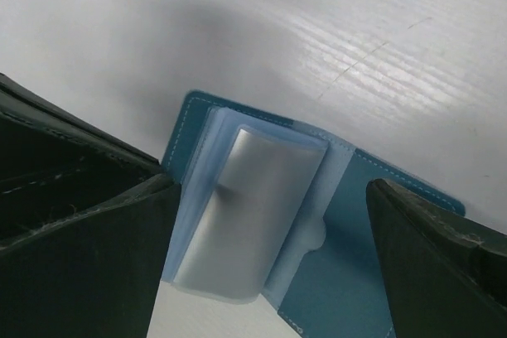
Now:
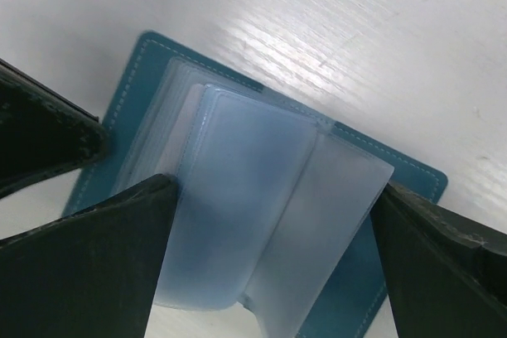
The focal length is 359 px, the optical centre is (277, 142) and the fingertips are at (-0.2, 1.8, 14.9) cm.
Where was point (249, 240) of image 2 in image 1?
[264, 240]
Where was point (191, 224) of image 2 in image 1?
[212, 229]
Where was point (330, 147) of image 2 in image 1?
[336, 165]
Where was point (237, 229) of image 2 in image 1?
[252, 230]
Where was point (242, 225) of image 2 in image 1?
[257, 226]
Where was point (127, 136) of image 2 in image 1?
[180, 174]
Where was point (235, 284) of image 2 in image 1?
[254, 279]
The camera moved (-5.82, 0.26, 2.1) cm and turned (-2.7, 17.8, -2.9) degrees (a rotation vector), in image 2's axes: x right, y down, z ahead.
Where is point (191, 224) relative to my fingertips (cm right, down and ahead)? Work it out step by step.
Same point in image 1: (212, 229)
Lens distortion: small
Corrected for the turn = (212, 229) rotated by (2.7, -17.8, 2.9) degrees = (82, 213)
Shift in x = 82 - 191 = -109 px
Pixels from centre = 82 - 277 = -195 px
Depth = (focal length * move right - pixels from centre * move ahead) / shift = (359 * (-5.82) - (-195) * 2.1) / (-109) = (-2089.38 - (-409.5)) / (-109) = -1679.88 / (-109) = 15.4 cm
Right of the camera = (x - centre x) * depth / focal length = (191 - 277) * 15.4 / 359 = -3.7 cm
Down from the camera = (y - centre y) * depth / focal length = (224 - 142) * 15.4 / 359 = 3.5 cm
Offset = (right, down, depth) - fingertips = (-3.7, 3.5, 15.4) - (-0.2, 1.8, 14.9) = (-3.5, 1.7, 0.5) cm
Is that point where the fingertips would close? maybe
